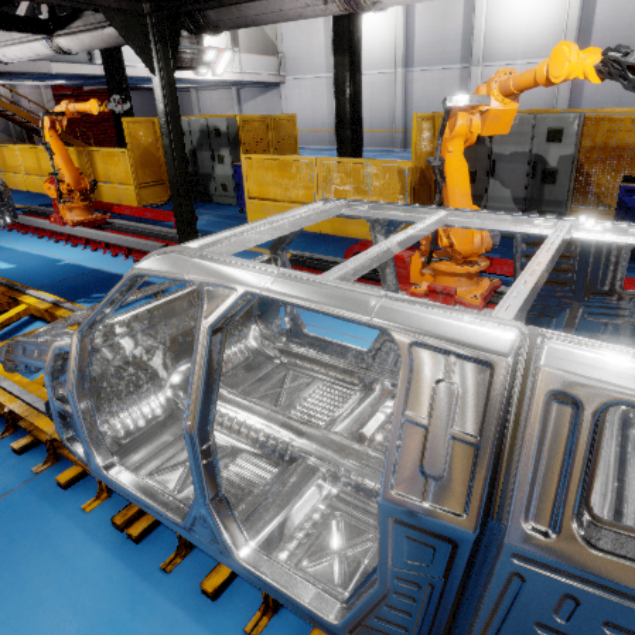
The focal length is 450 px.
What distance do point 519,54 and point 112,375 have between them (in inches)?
896

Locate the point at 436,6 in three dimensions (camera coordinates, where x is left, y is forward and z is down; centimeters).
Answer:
(-573, 2027, -1498)

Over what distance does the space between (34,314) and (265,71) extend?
23992 millimetres

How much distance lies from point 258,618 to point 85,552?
116 cm

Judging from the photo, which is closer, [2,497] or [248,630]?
[248,630]

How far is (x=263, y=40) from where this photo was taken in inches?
1051

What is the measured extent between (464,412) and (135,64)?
22812mm

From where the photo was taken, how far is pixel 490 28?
63.5 feet

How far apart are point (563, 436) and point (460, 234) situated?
3.46m

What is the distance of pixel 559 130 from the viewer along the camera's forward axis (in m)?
7.02

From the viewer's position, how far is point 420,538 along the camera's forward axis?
4.38 feet

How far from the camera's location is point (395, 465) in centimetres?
134

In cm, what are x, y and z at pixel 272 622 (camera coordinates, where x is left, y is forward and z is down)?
(22, 243, 152)

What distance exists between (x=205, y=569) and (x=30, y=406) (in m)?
2.15

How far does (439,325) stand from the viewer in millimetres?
1259

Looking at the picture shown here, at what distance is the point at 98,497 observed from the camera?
3224 mm

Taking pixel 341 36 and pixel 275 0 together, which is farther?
pixel 341 36

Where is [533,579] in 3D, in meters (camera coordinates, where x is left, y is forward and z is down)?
(-0.55, 1.16, 0.66)

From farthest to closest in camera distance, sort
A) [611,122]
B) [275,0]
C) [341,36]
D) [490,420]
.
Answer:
[341,36] > [611,122] > [275,0] > [490,420]

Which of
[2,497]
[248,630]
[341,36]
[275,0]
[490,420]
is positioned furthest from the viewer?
[341,36]

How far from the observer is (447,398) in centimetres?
123

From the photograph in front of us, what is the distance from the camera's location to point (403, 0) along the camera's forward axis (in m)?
3.64

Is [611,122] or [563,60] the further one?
[611,122]
